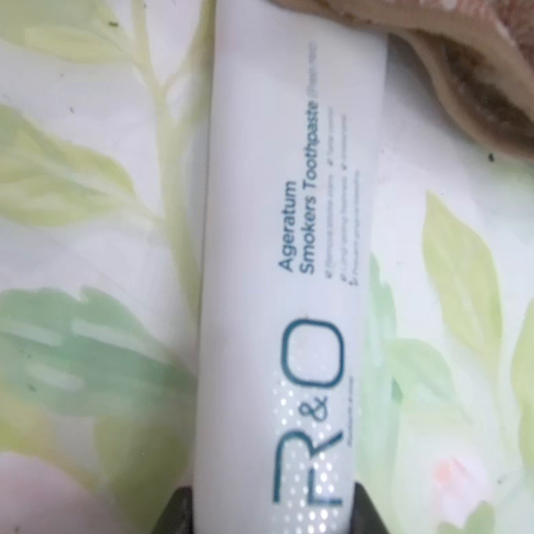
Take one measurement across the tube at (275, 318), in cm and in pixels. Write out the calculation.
Real size ≈ 3.3 cm
Edges: (202, 315), (362, 323)
Apparent size = √((362 − 202)² + (323 − 315)²) = 160 px
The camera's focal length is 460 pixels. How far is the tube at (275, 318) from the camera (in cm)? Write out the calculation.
Distance from the camera = focal length × real size / apparent size = 460 × 3.3 / 160 = 9.5 cm
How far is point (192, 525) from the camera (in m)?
0.087
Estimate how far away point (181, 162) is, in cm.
10.1
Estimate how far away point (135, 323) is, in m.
0.094
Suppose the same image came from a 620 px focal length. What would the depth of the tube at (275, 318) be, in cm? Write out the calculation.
Distance from the camera = focal length × real size / apparent size = 620 × 3.3 / 160 = 12.8 cm
